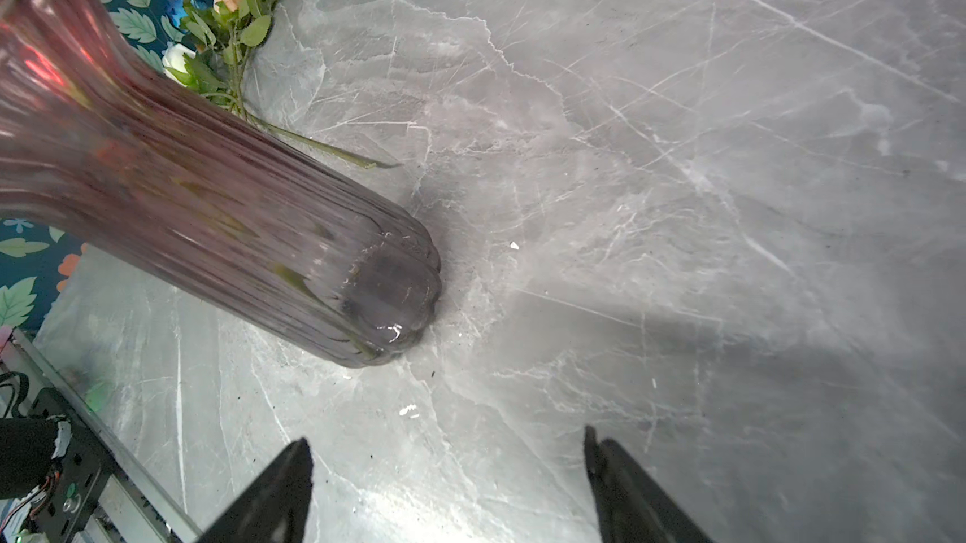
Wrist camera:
Prompt: How much more must the gripper move forward for its fingers to be level with the vase?
Response: 3.5 centimeters

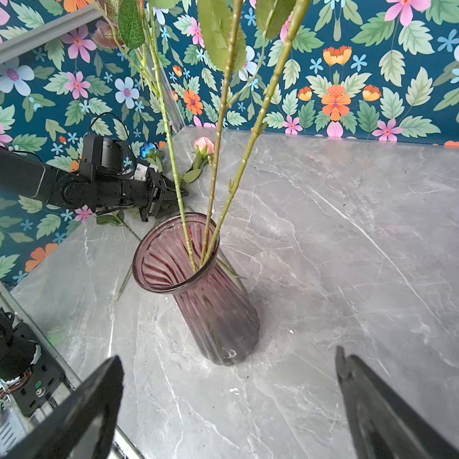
Prompt: How much more must the gripper move forward for its fingers to be level with the vase located at (219, 313)?
Response: 17.2 centimeters

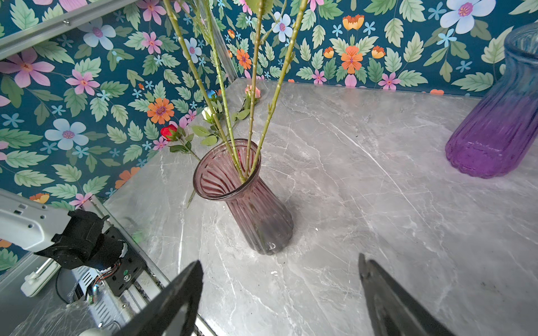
Prompt: How much more must the gripper move forward for its fingers to be level with the vase located at (262, 216)?
Response: 17.3 centimeters

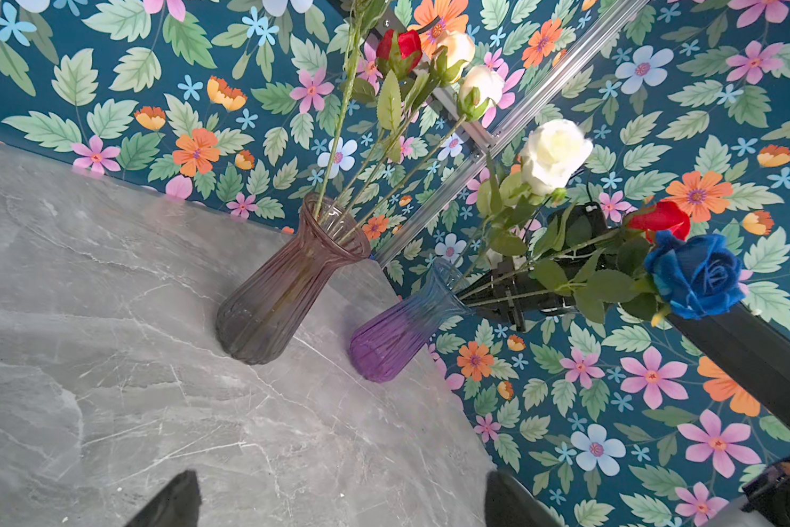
Prompt: How much more must the gripper move forward for its fingers to be level with the blue artificial rose?
Response: 26.1 centimeters

